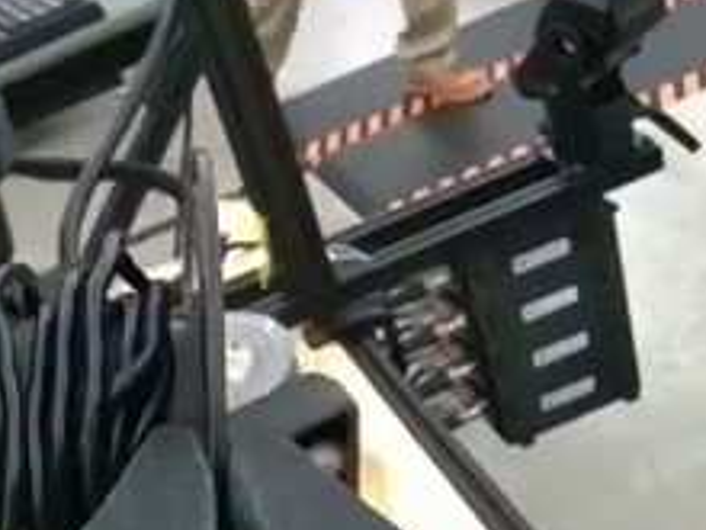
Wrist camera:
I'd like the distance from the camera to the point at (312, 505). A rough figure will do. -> Approx. 8 cm.
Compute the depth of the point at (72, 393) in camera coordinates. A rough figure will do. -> Approx. 12 cm.
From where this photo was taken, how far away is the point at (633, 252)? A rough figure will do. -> Approx. 212 cm.
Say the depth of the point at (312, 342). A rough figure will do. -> Approx. 76 cm.
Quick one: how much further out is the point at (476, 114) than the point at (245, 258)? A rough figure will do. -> Approx. 192 cm.
